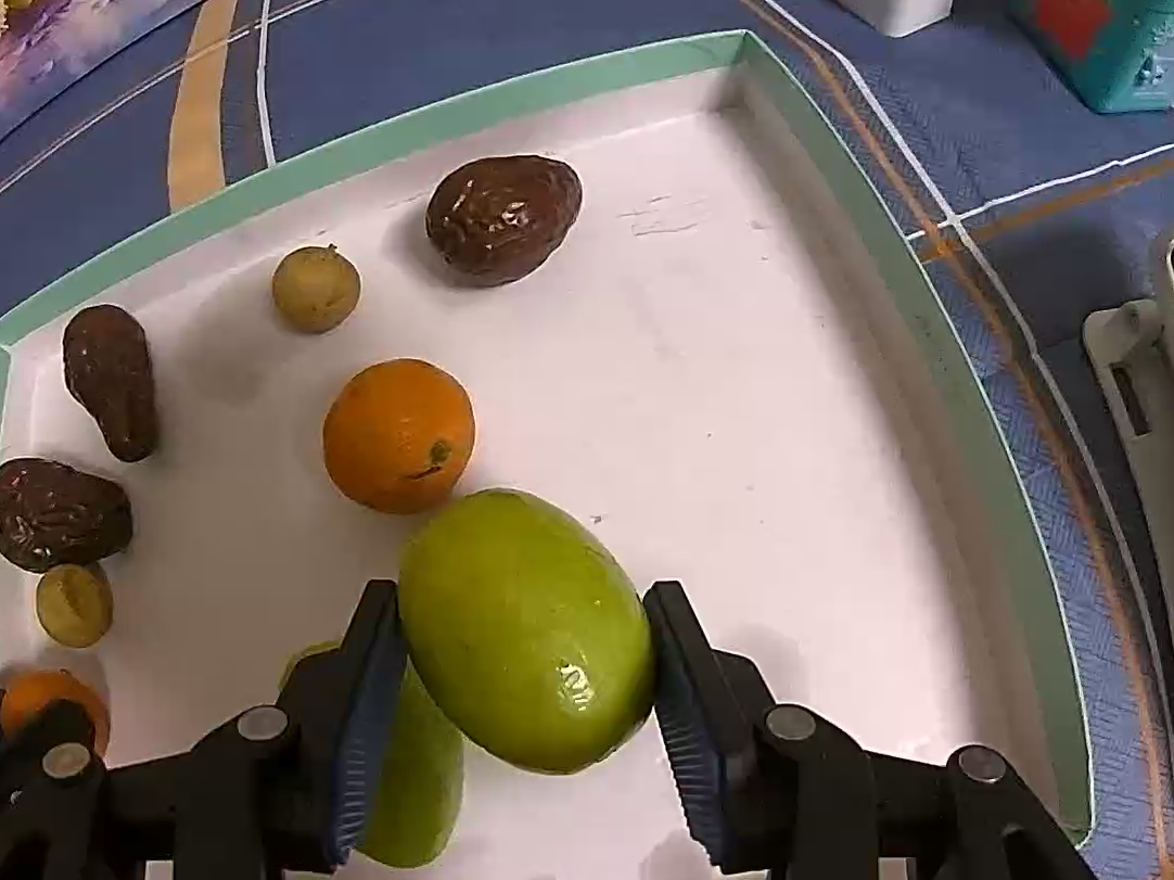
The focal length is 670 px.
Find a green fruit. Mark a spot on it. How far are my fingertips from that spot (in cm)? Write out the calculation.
Where the fingertips would meet: at (523, 609), depth ≈ 12.9 cm
Green fruit: at (530, 643), depth ≈ 9.1 cm
Forward = object depth - fingertip depth = 9.1 - 12.9 = -3.8 cm
Right of the fingertips ≈ 0.1 cm
Down from the fingertips ≈ -0.6 cm
Straight-line distance = sqrt(forward^2 + right^2 + down^2) = sqrt((-3.8)^2 + 0.1^2 + (-0.6)^2) = 3.8 cm
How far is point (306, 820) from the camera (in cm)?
6.2
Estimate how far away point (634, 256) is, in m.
0.175
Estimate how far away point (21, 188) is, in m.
0.265
